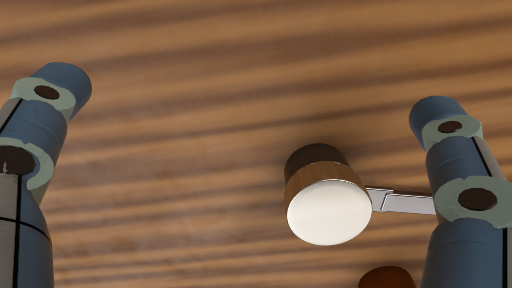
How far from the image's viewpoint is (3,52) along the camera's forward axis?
22.8 centimetres

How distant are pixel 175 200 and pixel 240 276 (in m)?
0.126

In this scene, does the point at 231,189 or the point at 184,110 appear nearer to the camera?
the point at 184,110

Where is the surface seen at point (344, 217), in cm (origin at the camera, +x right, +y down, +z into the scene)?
(6.7, 5.5, 21.8)

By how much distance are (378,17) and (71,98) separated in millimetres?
205

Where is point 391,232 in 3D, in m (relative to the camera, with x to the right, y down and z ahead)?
(0.142, 0.093, 0.304)

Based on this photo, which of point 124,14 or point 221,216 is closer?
point 124,14

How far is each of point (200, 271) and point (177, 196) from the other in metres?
0.108

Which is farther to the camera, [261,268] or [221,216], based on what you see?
[261,268]

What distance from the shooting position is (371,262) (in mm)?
324

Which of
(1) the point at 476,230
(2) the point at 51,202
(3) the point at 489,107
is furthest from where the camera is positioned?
(2) the point at 51,202

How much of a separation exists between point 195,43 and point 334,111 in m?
0.125

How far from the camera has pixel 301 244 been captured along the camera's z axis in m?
0.314

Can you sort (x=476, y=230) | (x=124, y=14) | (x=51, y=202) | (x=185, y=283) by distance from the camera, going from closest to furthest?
(x=476, y=230) → (x=124, y=14) → (x=51, y=202) → (x=185, y=283)

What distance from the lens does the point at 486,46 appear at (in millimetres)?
219

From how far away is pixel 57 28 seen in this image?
21.9 cm

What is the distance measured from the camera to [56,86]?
9.5 cm

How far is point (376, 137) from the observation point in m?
0.255

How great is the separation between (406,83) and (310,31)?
3.52 inches

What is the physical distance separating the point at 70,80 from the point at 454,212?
0.121 metres

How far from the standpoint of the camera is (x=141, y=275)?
1.118 ft

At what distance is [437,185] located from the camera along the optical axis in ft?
0.260

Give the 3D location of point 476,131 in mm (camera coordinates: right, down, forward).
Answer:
(66, -4, 86)
